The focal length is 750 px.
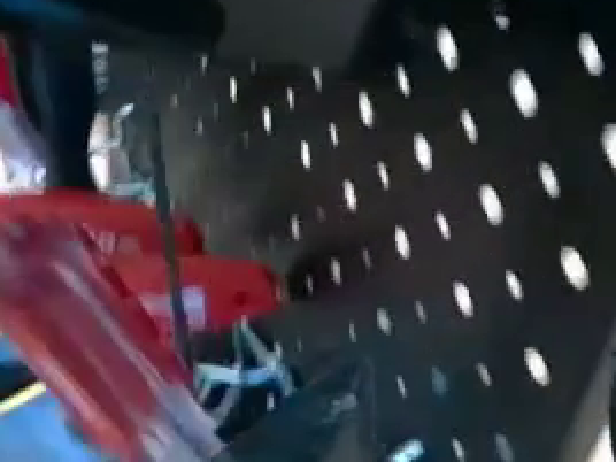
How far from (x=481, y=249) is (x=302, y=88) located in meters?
0.082

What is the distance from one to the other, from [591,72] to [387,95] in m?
0.062

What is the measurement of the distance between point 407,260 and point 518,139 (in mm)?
50

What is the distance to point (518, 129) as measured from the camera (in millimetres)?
155

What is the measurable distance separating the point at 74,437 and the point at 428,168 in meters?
0.225

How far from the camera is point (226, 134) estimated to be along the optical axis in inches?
10.69

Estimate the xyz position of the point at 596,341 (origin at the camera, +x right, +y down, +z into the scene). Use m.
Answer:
(0.059, 0.023, 0.145)

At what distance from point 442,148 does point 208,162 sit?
5.17 inches

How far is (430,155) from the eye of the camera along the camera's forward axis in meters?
0.179

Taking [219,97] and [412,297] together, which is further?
[219,97]

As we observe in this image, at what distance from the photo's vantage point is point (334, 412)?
8.5 cm

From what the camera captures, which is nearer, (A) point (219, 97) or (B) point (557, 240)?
(B) point (557, 240)

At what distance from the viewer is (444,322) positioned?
0.185 meters

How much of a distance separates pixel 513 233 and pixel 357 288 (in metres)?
0.063

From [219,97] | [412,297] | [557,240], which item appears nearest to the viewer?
[557,240]

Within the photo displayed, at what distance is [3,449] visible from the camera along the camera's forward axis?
0.326m

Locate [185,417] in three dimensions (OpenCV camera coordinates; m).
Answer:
(-0.031, 0.049, 0.200)

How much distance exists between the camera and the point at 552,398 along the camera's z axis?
15.8cm

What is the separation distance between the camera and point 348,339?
0.222m

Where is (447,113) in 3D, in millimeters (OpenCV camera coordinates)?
(33, -27, 172)

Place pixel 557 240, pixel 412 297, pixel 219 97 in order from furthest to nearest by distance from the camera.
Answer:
pixel 219 97 > pixel 412 297 > pixel 557 240

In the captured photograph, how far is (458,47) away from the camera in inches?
6.51
